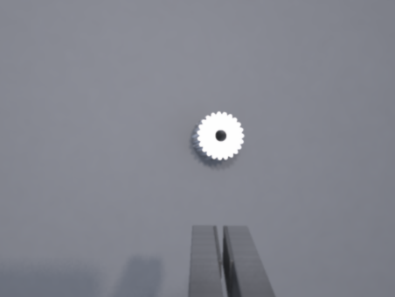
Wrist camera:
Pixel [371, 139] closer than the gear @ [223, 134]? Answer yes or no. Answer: no
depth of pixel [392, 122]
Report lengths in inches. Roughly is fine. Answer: 11 in
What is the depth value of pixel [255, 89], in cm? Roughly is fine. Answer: 25 cm
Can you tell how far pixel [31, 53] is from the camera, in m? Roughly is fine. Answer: 0.21 m
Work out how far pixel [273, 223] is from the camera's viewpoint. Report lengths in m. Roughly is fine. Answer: 0.24 m
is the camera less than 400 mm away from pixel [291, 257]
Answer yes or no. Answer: yes
